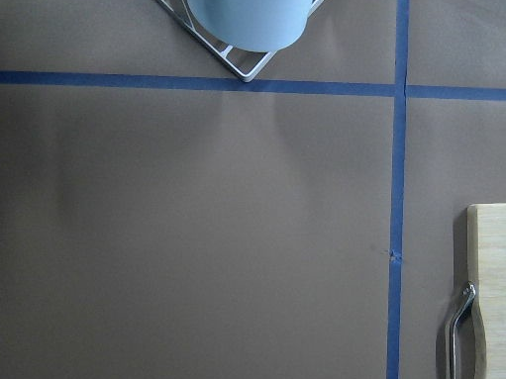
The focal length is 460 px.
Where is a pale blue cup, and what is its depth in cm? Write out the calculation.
Pixel: (259, 24)
Edge pixels: (199, 23), (305, 23)
Apparent size = 305 - 199 = 106 px
Physical size ≈ 6.1 cm
Distance from the camera = focal length * physical size / apparent size = 460 * 6.1 / 106 = 26.5 cm
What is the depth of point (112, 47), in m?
0.358
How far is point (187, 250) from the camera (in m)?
0.363
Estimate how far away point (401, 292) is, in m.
0.371
